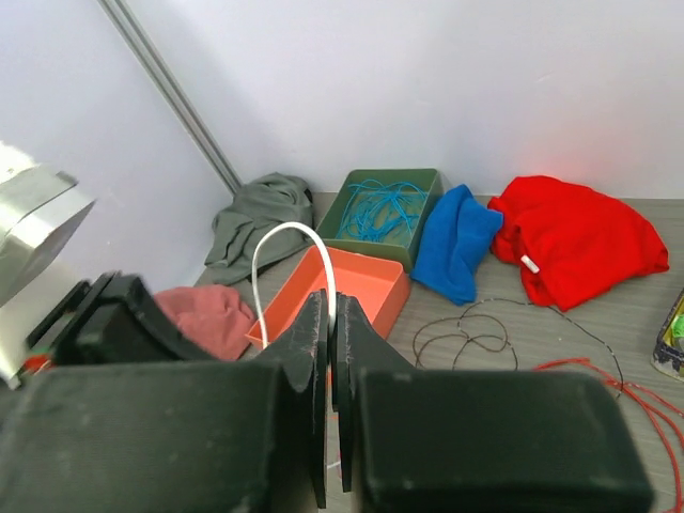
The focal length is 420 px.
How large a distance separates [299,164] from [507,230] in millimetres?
457

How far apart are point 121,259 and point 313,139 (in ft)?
1.424

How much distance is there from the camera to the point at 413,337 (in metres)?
0.608

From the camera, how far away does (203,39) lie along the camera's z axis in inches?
28.52

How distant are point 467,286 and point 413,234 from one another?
121 mm

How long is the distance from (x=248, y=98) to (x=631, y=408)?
30.01 inches

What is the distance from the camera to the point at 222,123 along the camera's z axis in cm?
87.6

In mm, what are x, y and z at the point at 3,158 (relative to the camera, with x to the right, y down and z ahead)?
(-126, -36, 153)

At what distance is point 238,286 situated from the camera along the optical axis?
810 mm

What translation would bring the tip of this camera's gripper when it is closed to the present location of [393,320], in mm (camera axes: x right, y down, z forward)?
(78, 78, 480)

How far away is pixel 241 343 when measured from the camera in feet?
2.248

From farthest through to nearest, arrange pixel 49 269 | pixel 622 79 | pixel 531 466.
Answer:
1. pixel 622 79
2. pixel 49 269
3. pixel 531 466

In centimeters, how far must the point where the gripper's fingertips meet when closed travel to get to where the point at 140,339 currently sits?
9.7

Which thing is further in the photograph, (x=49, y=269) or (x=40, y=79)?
(x=40, y=79)

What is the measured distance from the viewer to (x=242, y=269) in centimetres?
82.3

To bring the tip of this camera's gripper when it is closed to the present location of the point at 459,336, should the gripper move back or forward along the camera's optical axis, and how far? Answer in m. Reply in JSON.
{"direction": "forward", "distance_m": 0.436}

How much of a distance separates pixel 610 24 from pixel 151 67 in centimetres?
74.8

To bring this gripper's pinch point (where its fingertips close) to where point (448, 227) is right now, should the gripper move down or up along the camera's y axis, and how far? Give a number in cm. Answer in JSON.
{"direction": "up", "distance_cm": 6.3}

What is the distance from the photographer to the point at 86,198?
0.164m

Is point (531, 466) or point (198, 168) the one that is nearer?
point (531, 466)

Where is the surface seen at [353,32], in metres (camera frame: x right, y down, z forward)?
(0.014, -0.328, 0.610)

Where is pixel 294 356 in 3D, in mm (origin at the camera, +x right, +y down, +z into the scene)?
(-10, 21, 88)

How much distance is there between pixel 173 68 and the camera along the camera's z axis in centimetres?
80.7

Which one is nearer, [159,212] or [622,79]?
[622,79]

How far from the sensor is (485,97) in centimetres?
60.6

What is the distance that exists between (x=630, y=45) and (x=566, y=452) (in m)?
0.615

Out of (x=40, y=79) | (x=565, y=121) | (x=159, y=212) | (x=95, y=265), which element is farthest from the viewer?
(x=159, y=212)
